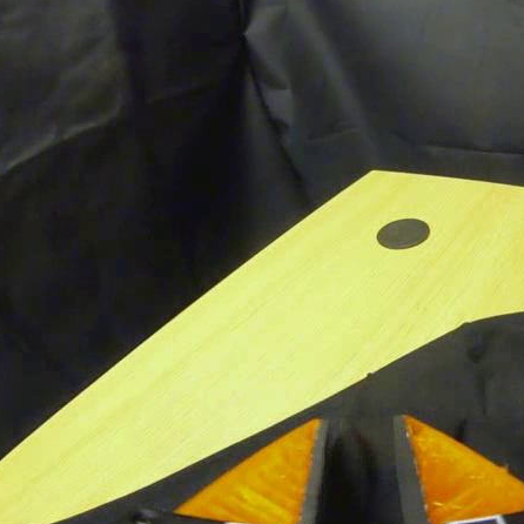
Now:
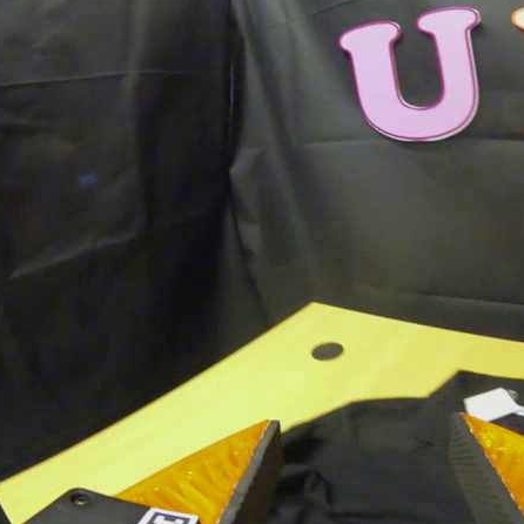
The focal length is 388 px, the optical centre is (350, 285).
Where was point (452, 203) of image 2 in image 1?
out of view
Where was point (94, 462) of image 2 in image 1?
[57, 445]
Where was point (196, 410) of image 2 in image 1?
[199, 346]
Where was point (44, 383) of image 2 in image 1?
[21, 329]
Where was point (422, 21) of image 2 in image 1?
out of view
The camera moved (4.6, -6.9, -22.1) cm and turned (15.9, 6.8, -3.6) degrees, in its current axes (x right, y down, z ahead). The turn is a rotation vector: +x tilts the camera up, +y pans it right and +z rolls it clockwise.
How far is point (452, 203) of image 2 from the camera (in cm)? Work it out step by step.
Match in image 1: out of view, so can't triangulate
Depth ≈ 68.6 cm
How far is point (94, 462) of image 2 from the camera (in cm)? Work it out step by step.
Match in image 1: (57, 445)
Lens distortion: too large to triangulate
Depth ≈ 37.5 cm
